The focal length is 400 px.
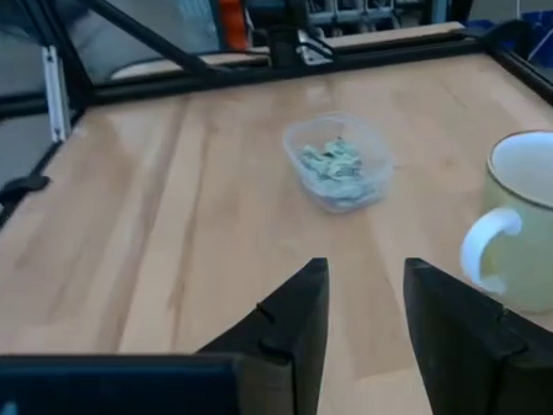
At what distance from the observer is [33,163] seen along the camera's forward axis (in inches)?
24.05

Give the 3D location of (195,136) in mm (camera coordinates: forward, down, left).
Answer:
(601, -105, 116)

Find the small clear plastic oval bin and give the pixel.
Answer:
(363,191)

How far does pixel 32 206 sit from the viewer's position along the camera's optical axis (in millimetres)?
526

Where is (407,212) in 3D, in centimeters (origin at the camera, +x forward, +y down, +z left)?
(40.5, 0.5, -13.7)

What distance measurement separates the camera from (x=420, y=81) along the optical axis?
62.7 centimetres

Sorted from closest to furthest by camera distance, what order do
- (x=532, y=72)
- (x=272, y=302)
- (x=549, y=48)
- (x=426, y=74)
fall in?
1. (x=272, y=302)
2. (x=532, y=72)
3. (x=426, y=74)
4. (x=549, y=48)

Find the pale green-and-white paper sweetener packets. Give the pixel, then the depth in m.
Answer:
(335, 161), 0.480 m

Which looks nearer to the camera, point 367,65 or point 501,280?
point 501,280

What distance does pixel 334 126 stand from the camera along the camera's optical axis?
55.8 centimetres

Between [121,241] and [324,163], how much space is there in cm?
24.1

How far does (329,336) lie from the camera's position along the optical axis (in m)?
0.314

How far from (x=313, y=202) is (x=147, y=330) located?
20.7 cm

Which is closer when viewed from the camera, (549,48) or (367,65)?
(367,65)

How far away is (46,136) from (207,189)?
1.127 ft

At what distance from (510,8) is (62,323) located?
362.1 centimetres

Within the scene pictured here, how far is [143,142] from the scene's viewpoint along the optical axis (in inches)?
24.10

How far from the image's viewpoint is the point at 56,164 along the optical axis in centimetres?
60.0

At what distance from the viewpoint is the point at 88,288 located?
401mm
